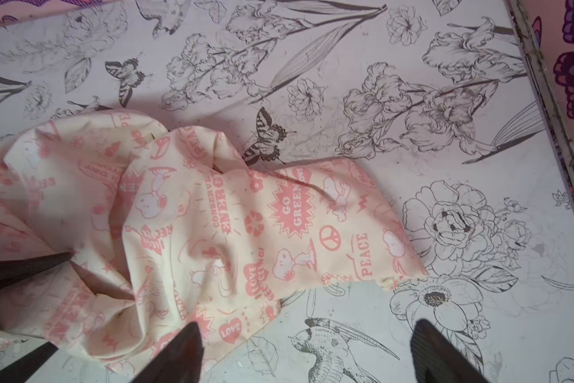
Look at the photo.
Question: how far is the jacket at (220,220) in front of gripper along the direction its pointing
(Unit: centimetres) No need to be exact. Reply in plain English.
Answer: The gripper's remaining advance to be level with the jacket at (220,220) is 18 cm.

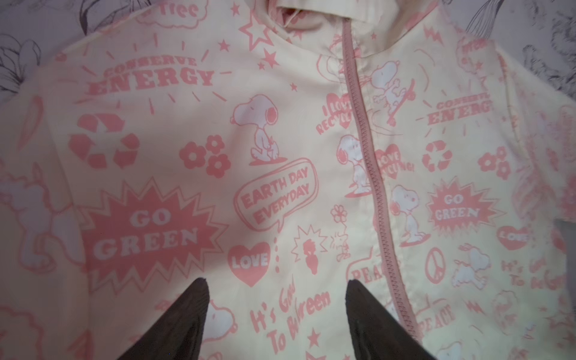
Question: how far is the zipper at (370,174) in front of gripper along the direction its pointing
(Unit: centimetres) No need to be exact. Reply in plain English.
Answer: The gripper's remaining advance to be level with the zipper at (370,174) is 9 cm.

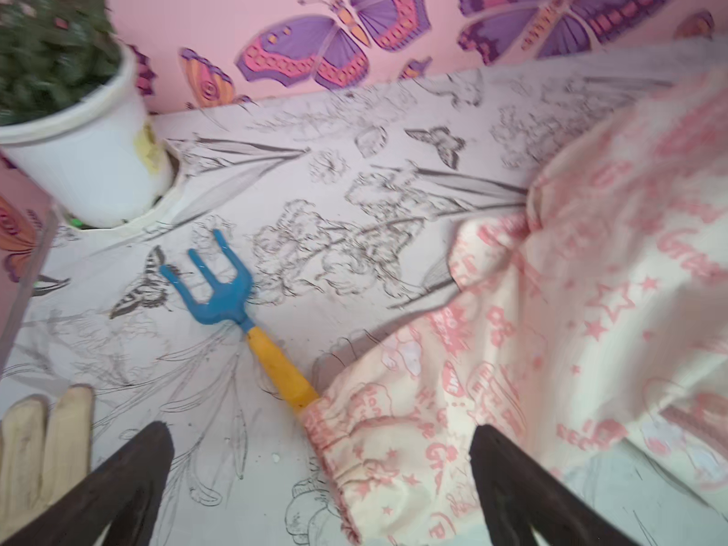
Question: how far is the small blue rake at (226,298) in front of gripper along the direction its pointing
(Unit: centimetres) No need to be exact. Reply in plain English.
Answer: The gripper's remaining advance to be level with the small blue rake at (226,298) is 21 cm.

